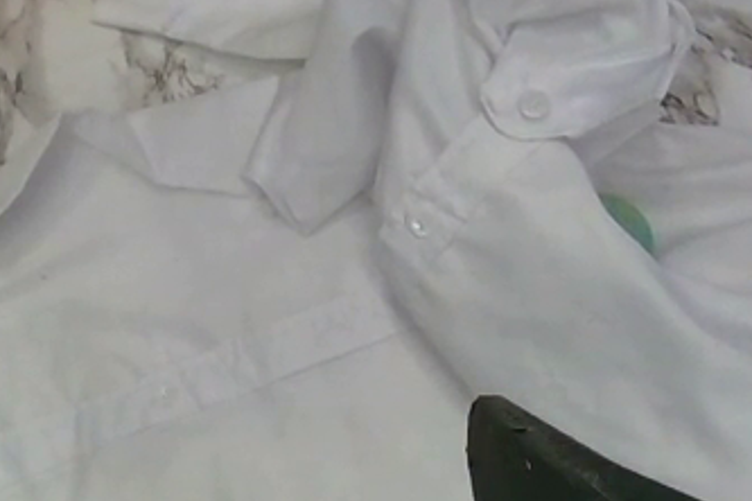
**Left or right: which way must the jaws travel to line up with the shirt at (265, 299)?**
The shirt at (265, 299)? right.

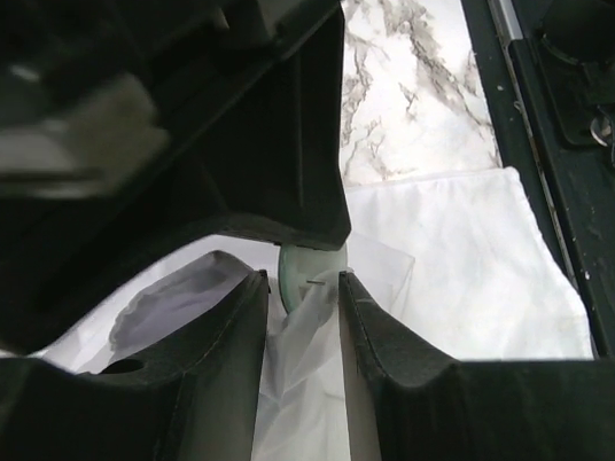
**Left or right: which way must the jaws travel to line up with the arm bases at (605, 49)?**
The arm bases at (605, 49)? right.

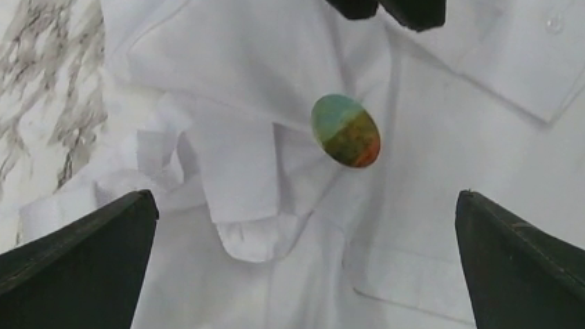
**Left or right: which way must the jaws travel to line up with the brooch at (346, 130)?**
The brooch at (346, 130)? right.

